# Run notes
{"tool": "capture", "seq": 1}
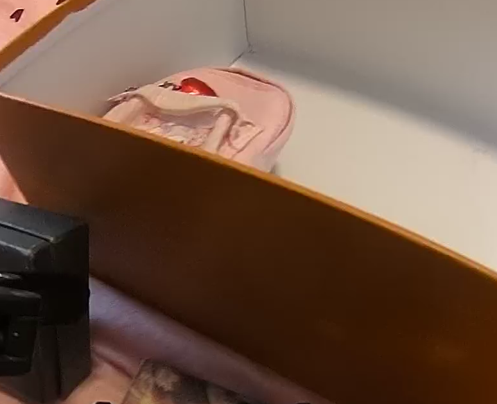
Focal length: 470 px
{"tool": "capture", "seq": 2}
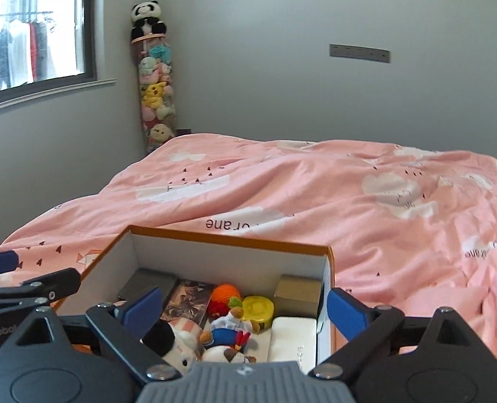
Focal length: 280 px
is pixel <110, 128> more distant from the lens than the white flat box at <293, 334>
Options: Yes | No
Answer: Yes
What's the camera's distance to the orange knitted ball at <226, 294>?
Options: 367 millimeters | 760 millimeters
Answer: 367 millimeters
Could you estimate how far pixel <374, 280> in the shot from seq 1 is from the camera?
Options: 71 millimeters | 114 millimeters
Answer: 114 millimeters
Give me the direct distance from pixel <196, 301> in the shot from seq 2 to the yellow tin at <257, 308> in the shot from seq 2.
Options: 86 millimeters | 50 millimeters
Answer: 86 millimeters
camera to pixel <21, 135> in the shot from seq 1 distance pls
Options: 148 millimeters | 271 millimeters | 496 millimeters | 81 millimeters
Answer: 148 millimeters
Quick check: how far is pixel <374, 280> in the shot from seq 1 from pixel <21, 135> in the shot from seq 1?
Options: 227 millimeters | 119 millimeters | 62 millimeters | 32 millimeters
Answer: 119 millimeters
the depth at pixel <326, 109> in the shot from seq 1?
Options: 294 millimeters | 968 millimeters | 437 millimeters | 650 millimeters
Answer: 294 millimeters
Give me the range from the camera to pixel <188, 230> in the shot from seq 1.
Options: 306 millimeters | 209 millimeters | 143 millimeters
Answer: 143 millimeters
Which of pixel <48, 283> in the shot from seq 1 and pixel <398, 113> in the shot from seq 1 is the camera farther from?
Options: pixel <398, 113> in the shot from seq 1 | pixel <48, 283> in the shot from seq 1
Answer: pixel <398, 113> in the shot from seq 1
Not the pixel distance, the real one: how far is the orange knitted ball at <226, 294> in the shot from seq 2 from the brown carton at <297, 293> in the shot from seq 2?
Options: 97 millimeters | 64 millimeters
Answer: 97 millimeters
